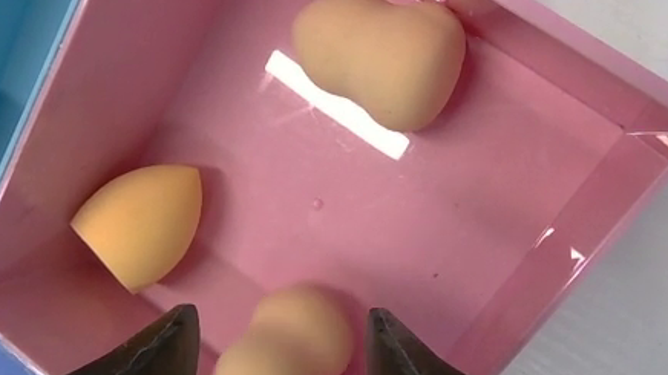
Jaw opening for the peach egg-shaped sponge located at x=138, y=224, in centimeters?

4.6 cm

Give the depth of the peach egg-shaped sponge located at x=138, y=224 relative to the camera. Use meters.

0.213 m

